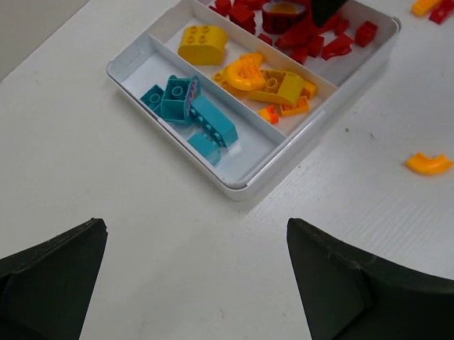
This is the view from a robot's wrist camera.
Which way should the gripper drift, right or left, to bump into the glossy red lego near (365, 33)?
Answer:
right
If this photo were cropped to just its right half, would most of the glossy red lego near (365, 33) survive the crop?
Answer:
yes
